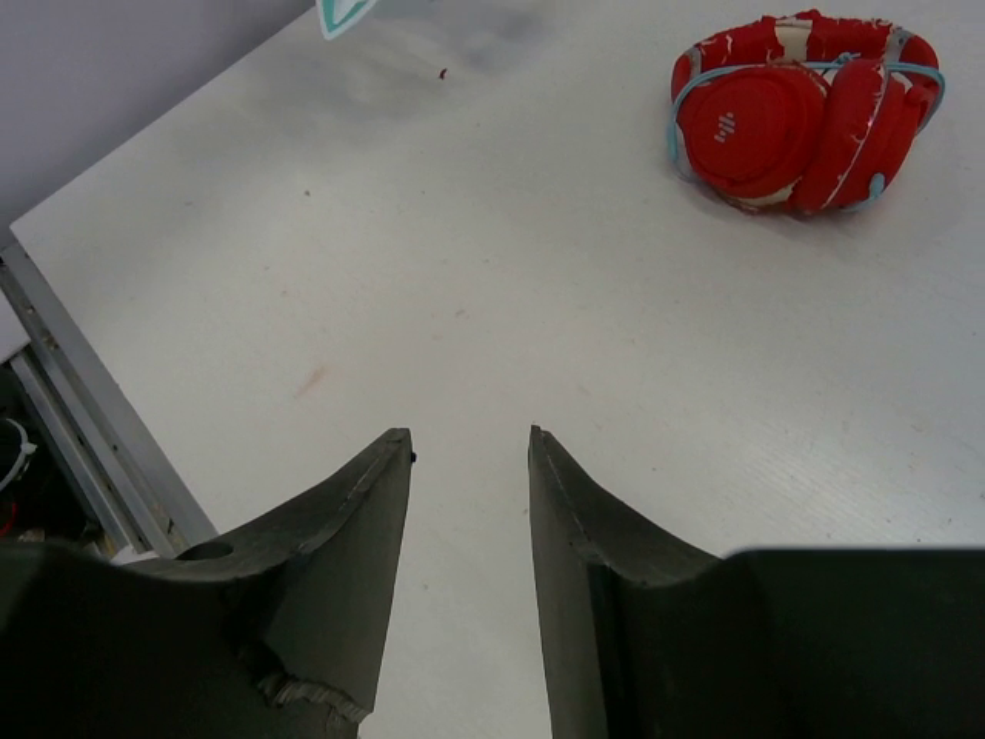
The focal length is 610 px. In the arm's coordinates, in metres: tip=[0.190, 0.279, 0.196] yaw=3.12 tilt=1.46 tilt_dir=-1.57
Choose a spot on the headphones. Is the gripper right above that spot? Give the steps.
Headphones: pixel (802, 108)
Going straight down, the gripper lands at: (562, 606)
Gap right in the image ≈ 0.160 m
Gap up in the image ≈ 0.241 m
Image right, in the arm's axes = (cos(yaw), sin(yaw)) = (cos(3.12), sin(3.12)) = (-1.000, 0.022)
Image up, in the arm's axes = (-sin(yaw), cos(yaw)) = (-0.022, -1.000)
Move = gap right × image right + gap up × image up = 0.160 × (-1.000, 0.022) + 0.241 × (-0.022, -1.000) = (-0.165, -0.237) m
New position = tip + move = (0.190, 0.279) + (-0.165, -0.237) = (0.025, 0.042) m
Length of the move = √((-0.165)² + (-0.237)²) = 0.289 m
Lined up (within 0.02 m)? 0.289 ≥ 0.02, so no
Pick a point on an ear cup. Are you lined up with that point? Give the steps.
Ear cup: pixel (750, 123)
Going straight down, the gripper lands at: (562, 606)
Gap right in the image ≈ 0.135 m
Gap up in the image ≈ 0.247 m
Image right, in the arm's axes = (cos(yaw), sin(yaw)) = (cos(3.12), sin(3.12)) = (-1.000, 0.022)
Image up, in the arm's axes = (-sin(yaw), cos(yaw)) = (-0.022, -1.000)
Move = gap right × image right + gap up × image up = 0.135 × (-1.000, 0.022) + 0.247 × (-0.022, -1.000) = (-0.140, -0.244) m
New position = tip + move = (0.190, 0.279) + (-0.140, -0.244) = (0.050, 0.035) m
Length of the move = √((-0.140)² + (-0.244)²) = 0.281 m
Lined up (within 0.02 m)? 0.281 ≥ 0.02, so no
